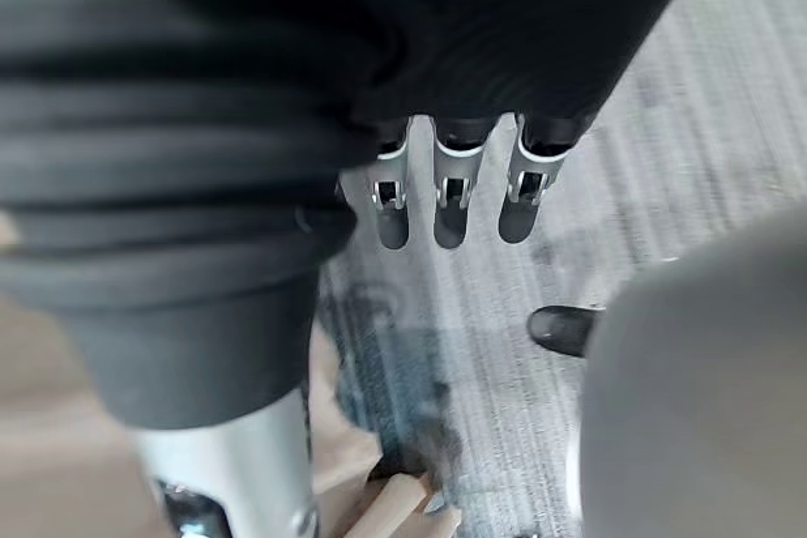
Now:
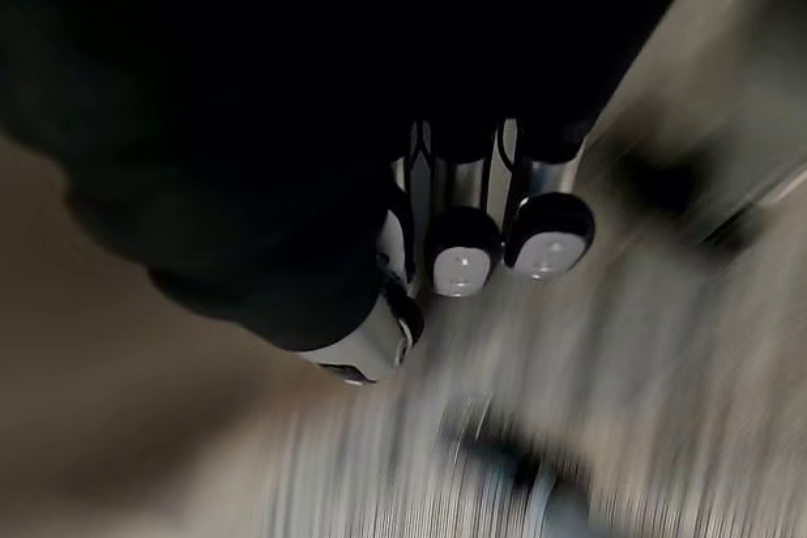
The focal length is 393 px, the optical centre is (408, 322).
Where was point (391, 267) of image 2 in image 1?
moved
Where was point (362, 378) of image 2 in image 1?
on the gripper
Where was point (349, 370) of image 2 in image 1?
on the gripper
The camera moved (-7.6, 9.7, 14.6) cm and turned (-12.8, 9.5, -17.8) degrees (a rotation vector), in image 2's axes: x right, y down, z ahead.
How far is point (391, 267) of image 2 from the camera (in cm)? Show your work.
Same point in image 1: it moved, so can't triangulate
Depth by eye ≈ 8.3 cm
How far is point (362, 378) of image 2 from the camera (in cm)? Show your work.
Same point in image 1: it moves with the camera, so can't triangulate
Depth by eye ≈ 8.8 cm
